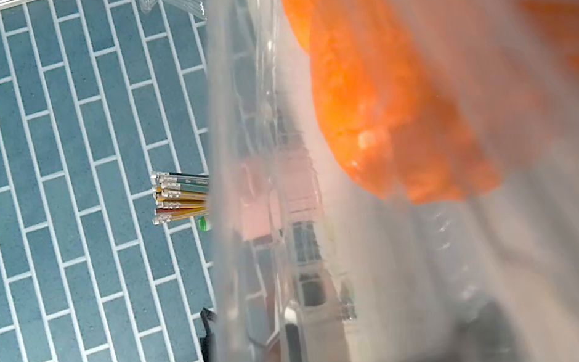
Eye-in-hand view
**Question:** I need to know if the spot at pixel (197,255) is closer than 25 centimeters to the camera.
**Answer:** no

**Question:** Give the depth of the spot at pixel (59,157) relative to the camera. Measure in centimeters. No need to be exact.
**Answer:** 60 centimeters

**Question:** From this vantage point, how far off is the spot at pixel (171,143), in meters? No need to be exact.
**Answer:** 0.62 meters

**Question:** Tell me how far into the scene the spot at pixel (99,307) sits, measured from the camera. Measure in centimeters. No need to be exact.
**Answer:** 60 centimeters

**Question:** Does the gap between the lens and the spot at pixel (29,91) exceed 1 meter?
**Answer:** no

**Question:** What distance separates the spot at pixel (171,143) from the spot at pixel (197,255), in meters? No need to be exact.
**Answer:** 0.16 meters

